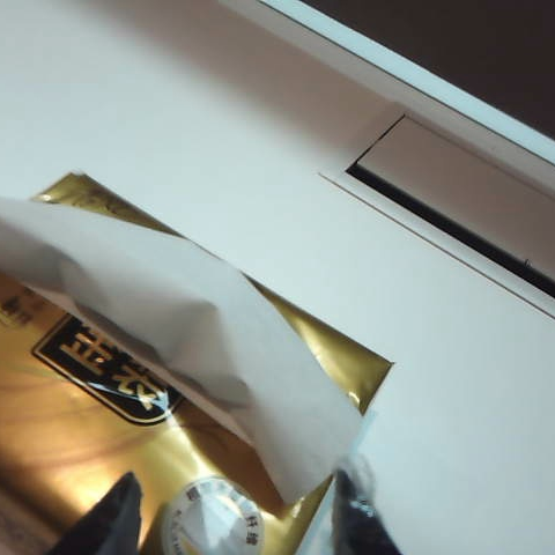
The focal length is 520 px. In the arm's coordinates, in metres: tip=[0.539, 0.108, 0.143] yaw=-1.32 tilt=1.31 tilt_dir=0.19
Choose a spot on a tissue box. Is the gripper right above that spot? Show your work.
Tissue box: at (24, 392)
Where the gripper would land: (209, 546)
Offset right in the image ≈ -0.052 m
Offset up in the image ≈ 0.031 m
Image right, in the arm's axes = (cos(yaw), sin(yaw)) = (cos(-1.32), sin(-1.32)) = (0.248, -0.969)
Image up, in the arm's axes = (-sin(yaw), cos(yaw)) = (0.969, 0.248)
Move = offset right × image right + offset up × image up = -0.052 × (0.248, -0.969) + 0.031 × (0.969, 0.248) = (0.017, 0.058) m
Target = tip + move = (0.539, 0.108) + (0.017, 0.058) = (0.556, 0.166) m
Distance to move = √(0.017² + 0.058²) = 0.060 m
Lined up (within 0.02 m)? 0.060 ≥ 0.02, so no
